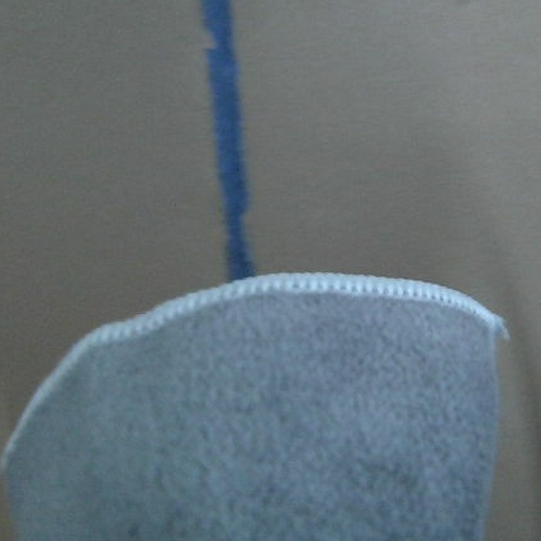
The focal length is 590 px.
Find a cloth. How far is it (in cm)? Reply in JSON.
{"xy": [191, 458], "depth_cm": 13.5}
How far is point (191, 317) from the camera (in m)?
0.147
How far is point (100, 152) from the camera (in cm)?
18.6
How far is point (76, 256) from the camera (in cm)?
18.5
